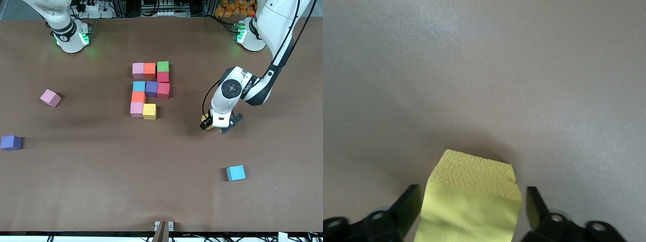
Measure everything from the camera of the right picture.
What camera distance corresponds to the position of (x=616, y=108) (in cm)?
16.7

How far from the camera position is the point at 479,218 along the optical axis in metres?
0.12

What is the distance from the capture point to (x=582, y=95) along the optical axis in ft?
0.54

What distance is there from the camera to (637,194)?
178 mm

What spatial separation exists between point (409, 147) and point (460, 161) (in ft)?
0.17

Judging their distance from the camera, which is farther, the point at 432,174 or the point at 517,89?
the point at 517,89

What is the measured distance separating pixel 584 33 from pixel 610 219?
6.64 inches

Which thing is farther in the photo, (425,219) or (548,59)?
(548,59)

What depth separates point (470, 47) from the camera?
16.0 centimetres

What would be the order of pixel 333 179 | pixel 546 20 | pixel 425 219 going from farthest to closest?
pixel 333 179 → pixel 546 20 → pixel 425 219

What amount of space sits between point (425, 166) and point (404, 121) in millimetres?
44

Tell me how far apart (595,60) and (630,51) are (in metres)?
0.03

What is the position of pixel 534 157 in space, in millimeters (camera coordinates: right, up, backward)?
(44, -33, -173)

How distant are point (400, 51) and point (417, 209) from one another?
0.412 feet

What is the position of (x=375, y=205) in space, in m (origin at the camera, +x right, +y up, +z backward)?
(-0.101, -0.078, -0.180)

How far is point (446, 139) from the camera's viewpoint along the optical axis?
17.1cm

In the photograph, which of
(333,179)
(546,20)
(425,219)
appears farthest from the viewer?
(333,179)

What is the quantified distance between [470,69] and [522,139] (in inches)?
2.88

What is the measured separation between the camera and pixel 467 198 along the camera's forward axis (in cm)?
11.5

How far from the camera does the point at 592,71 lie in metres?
0.16

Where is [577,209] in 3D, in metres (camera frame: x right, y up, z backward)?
(0.086, -0.083, -0.180)

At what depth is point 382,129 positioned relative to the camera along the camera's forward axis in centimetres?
17.0

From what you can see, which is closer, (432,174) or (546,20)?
(432,174)
